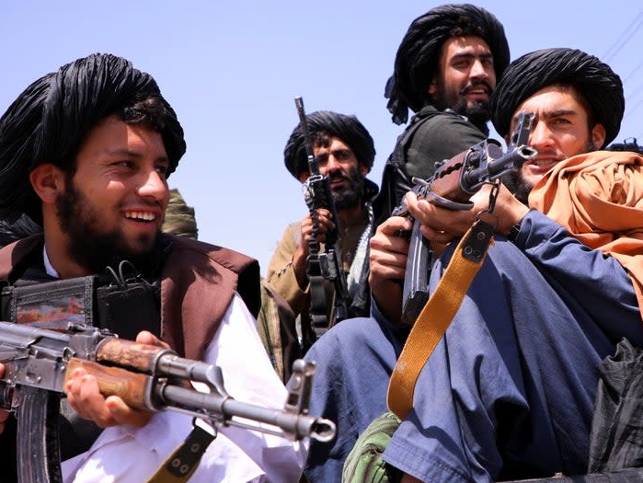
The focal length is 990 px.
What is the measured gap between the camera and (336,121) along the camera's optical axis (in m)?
7.13

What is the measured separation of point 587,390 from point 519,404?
24 centimetres

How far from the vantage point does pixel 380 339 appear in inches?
125

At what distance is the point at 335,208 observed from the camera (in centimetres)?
660

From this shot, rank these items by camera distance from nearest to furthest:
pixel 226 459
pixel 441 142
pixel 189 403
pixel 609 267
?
pixel 189 403, pixel 226 459, pixel 609 267, pixel 441 142

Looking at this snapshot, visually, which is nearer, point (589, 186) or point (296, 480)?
point (296, 480)

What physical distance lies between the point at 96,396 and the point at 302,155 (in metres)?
5.36

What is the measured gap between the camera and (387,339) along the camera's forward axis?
320 centimetres

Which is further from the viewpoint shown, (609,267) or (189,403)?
(609,267)

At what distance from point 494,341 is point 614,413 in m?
0.34

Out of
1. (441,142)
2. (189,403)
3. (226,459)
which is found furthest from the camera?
(441,142)

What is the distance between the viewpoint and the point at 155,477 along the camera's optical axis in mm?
1894

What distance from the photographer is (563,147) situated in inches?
134

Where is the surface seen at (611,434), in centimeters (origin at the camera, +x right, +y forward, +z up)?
(72, 247, -48)

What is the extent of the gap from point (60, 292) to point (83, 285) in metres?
0.08

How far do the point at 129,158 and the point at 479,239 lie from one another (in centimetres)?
101

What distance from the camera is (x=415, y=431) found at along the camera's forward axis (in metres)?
2.45

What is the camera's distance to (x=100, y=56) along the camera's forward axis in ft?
9.47

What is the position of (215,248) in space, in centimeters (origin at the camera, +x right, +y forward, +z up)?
(-30, 285, -2)

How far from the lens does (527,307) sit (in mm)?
2617

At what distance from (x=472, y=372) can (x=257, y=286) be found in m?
0.66

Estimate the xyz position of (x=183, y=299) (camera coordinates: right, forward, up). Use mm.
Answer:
(-369, 2664, -155)

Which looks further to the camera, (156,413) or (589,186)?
(589,186)
